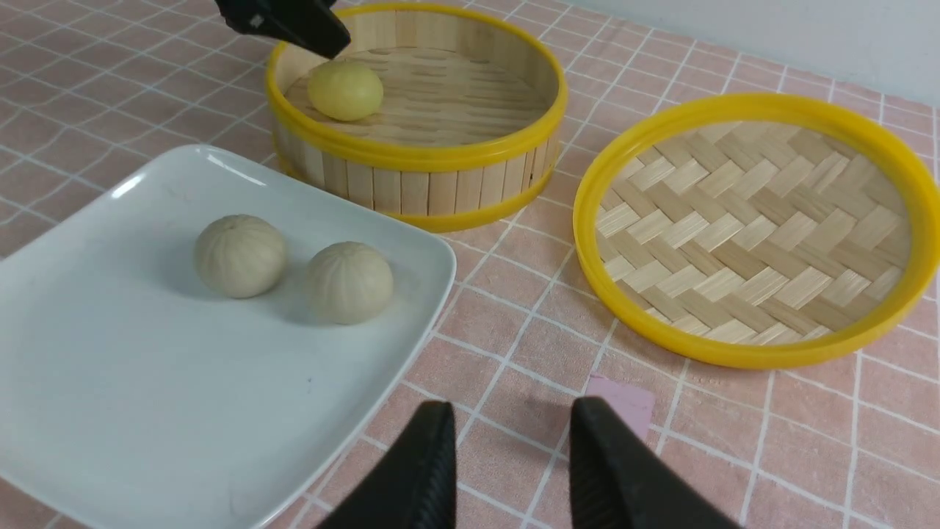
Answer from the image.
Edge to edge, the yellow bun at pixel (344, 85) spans 5.4 centimeters.
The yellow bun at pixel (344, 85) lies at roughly 48.6 centimeters from the camera.
